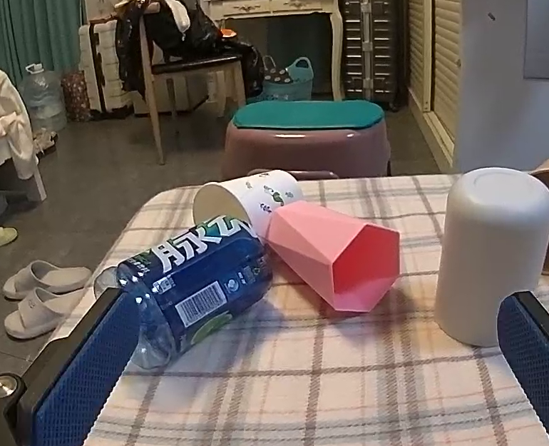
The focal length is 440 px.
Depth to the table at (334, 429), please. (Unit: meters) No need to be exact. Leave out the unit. 0.23
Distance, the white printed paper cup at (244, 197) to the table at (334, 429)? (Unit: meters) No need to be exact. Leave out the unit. 0.19
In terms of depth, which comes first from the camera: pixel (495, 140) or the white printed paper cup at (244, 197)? white printed paper cup at (244, 197)
